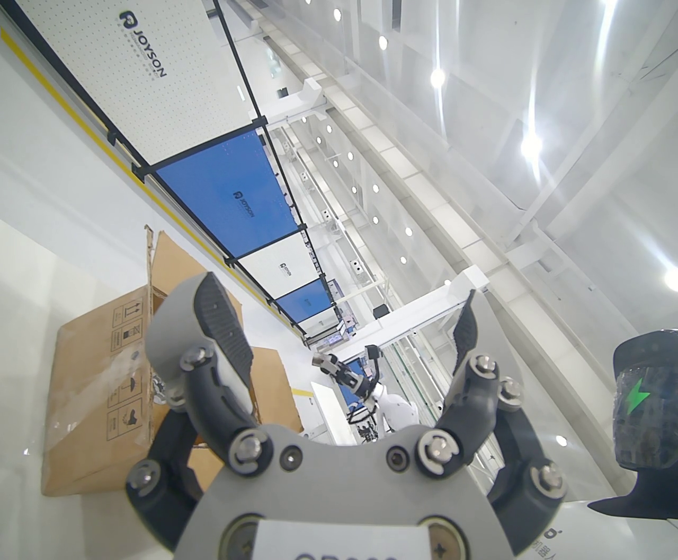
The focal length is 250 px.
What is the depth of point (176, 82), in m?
1.72
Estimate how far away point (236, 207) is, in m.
2.80
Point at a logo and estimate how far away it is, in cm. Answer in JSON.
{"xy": [236, 195], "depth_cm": 268.9}
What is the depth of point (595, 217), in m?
4.67
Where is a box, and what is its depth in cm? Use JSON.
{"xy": [107, 411], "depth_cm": 28.0}
